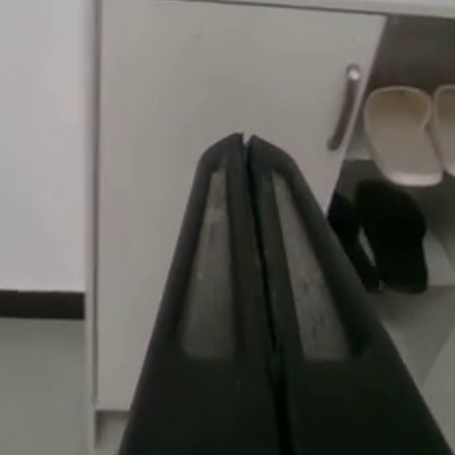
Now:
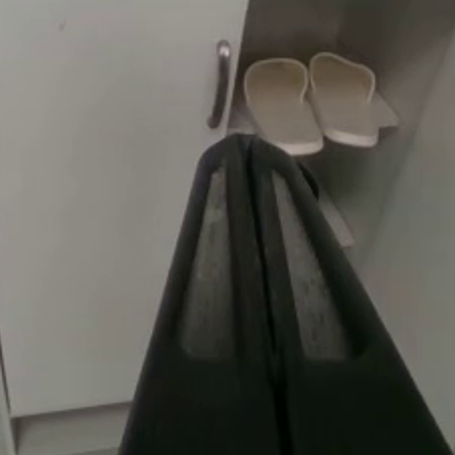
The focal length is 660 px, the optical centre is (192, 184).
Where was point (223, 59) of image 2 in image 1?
[351, 82]
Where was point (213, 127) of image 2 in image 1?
[332, 149]
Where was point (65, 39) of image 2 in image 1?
[199, 50]
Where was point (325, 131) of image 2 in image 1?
[445, 164]
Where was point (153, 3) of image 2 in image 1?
[288, 22]
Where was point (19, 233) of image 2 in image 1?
[132, 232]
